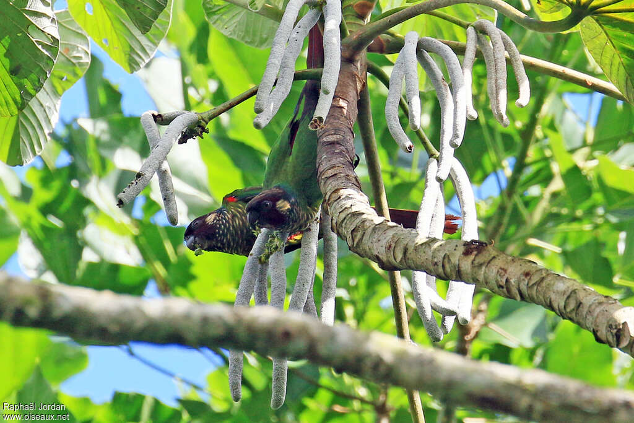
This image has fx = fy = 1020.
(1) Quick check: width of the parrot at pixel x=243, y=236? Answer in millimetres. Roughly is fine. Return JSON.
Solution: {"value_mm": 57}
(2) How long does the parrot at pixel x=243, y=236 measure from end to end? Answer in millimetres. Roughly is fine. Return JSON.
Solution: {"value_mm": 225}
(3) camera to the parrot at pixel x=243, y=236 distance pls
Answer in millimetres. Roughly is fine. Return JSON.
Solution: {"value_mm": 844}
